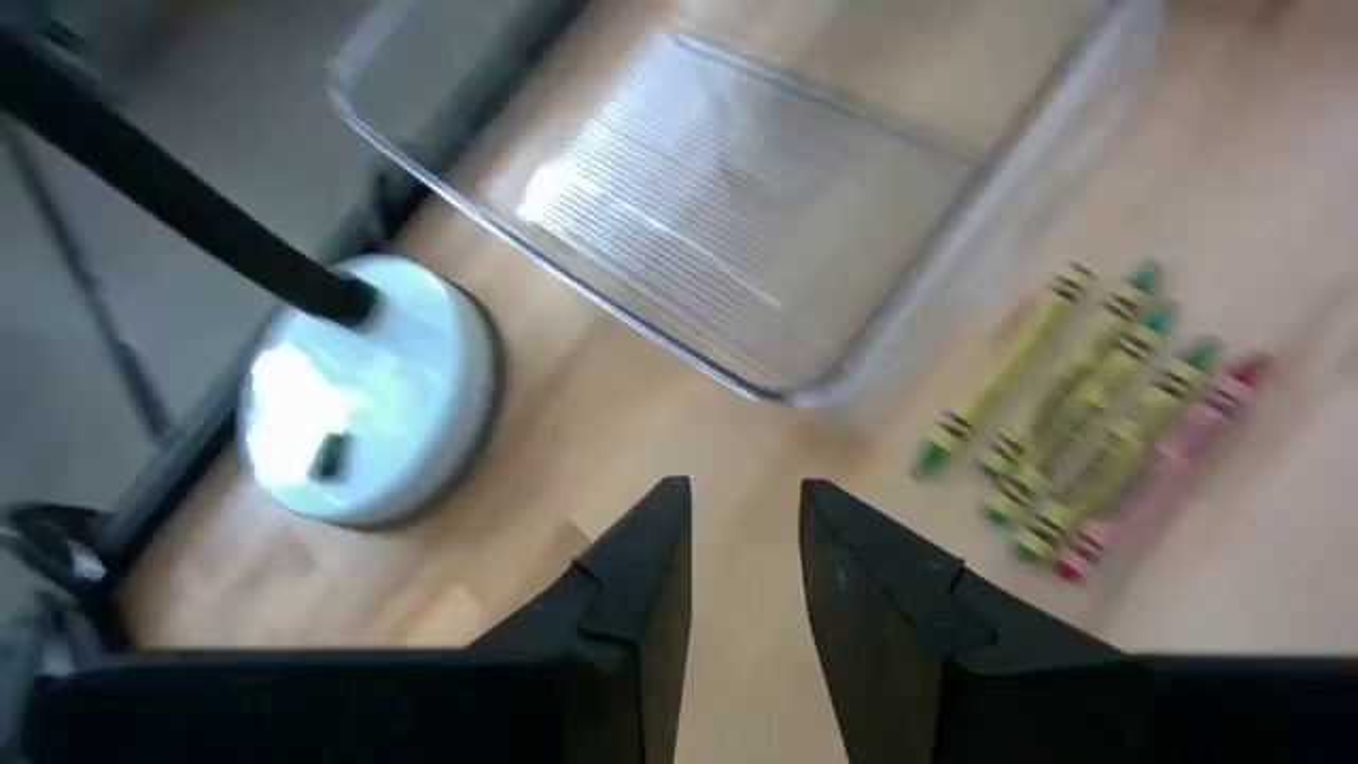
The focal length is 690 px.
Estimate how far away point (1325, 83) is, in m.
0.232
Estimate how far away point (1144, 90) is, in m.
0.252
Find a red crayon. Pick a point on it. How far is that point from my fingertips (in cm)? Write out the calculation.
Where the fingertips would meet: pixel (748, 508), depth ≈ 11.0 cm
Red crayon: pixel (1180, 453), depth ≈ 21.3 cm
Forward = object depth − fingertip depth = 21.3 − 11.0 = 10.3 cm
Right of the fingertips ≈ 14.5 cm
Down from the fingertips ≈ 0.1 cm
Total distance = √(forward² + right² + down²) = √(10.3² + 14.5² + 0.1²) = 17.8 cm
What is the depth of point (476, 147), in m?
0.370
